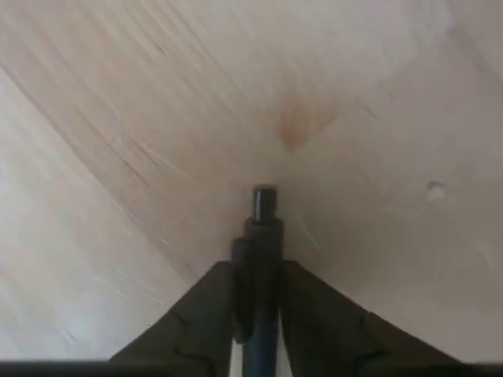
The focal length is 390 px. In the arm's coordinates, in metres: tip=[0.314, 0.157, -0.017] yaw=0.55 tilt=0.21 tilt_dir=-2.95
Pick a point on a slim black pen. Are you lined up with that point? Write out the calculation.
Slim black pen: pixel (259, 269)
Where the gripper would land: (262, 279)
Error right in the image ≈ 0.000 m
Error up in the image ≈ 0.007 m
Image right, in the arm's axes = (cos(yaw), sin(yaw)) = (cos(0.55), sin(0.55)) = (0.853, 0.523)
Image up, in the arm's axes = (-sin(yaw), cos(yaw)) = (-0.523, 0.853)
Move = error right × image right + error up × image up = 0.000 × (0.853, 0.523) + 0.007 × (-0.523, 0.853) = (-0.004, 0.006) m
Target = tip + move = (0.314, 0.157) + (-0.004, 0.006) = (0.310, 0.163) m
Distance to move = √((-0.004)² + 0.006²) = 0.007 m
Lined up (within 0.02 m)? 0.007 < 0.02, so yes
